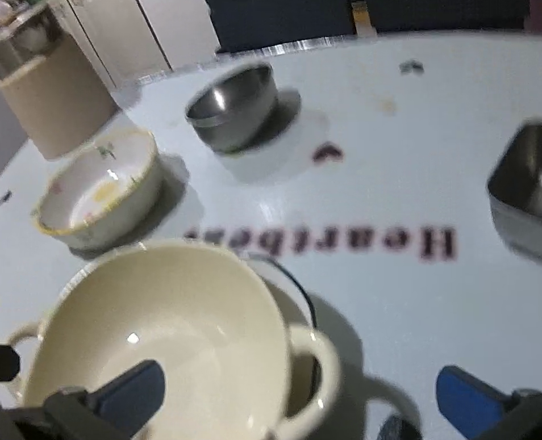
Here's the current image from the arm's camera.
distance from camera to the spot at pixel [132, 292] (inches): 10.8
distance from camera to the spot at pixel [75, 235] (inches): 14.2
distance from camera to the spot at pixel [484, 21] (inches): 32.3
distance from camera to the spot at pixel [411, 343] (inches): 9.4
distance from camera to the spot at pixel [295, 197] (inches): 14.2
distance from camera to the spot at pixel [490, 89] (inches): 15.1
